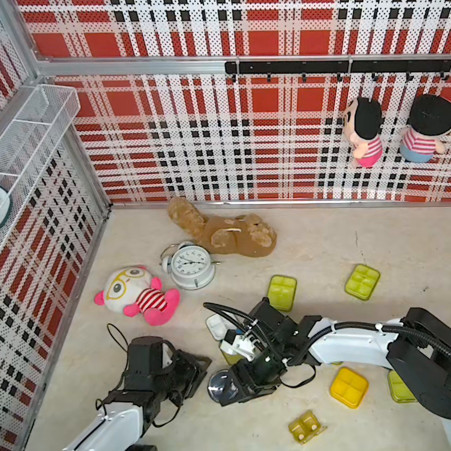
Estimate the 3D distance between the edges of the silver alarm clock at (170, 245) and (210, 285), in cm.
16.2
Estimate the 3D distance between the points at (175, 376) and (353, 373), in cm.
39.3
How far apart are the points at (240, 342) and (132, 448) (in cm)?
29.0
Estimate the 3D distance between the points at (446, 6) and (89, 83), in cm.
83.1
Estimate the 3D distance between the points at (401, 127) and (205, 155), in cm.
55.8
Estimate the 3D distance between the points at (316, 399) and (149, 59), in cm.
85.7
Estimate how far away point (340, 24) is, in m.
0.86
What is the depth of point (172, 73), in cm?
95.0
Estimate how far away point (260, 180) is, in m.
1.25
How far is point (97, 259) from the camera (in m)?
1.12
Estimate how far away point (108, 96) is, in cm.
99.8
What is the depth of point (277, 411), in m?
0.84
